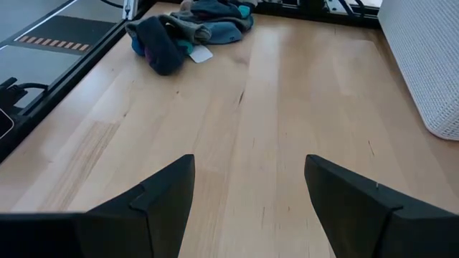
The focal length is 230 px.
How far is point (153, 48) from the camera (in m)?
0.34
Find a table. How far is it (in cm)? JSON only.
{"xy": [287, 122], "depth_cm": 30.2}
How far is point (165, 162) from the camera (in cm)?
25.3
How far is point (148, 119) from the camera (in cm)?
29.4
